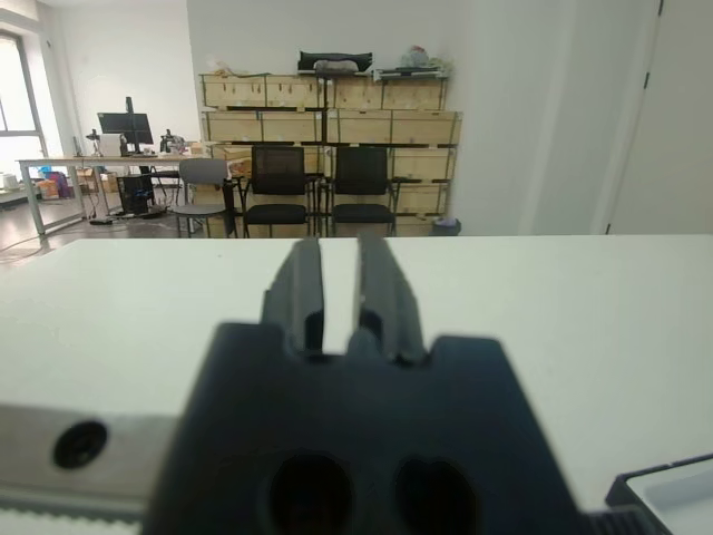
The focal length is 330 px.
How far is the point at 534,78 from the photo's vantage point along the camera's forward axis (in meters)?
2.48

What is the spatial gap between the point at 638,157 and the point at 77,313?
3.36 meters

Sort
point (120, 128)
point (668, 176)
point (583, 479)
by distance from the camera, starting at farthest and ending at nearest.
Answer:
point (120, 128)
point (668, 176)
point (583, 479)

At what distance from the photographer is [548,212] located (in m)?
2.65

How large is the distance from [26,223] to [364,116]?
3.50 m

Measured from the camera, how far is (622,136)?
2469 millimetres

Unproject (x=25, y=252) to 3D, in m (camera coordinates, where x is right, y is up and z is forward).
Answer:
(-2.562, 0.137, 2.658)

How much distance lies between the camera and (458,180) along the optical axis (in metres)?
2.79

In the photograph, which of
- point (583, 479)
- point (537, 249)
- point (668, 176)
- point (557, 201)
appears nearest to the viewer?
point (583, 479)

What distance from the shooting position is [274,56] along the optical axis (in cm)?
292.9

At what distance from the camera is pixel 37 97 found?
3561 millimetres

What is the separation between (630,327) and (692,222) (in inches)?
99.10

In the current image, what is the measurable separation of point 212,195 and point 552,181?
264.3 centimetres

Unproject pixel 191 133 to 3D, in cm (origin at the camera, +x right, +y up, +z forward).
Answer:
(-164.2, 153.0, 369.8)

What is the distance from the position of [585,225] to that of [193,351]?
3.21 meters

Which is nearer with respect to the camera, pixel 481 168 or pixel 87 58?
pixel 481 168

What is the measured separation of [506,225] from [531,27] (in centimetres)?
147.5

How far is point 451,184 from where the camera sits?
9.412 ft

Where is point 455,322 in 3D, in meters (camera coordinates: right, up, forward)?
(0.131, -0.059, 0.364)

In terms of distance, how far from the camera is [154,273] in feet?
1.56

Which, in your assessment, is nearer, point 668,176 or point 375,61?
point 668,176

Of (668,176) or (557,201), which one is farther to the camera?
(557,201)

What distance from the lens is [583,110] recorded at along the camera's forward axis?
2437mm
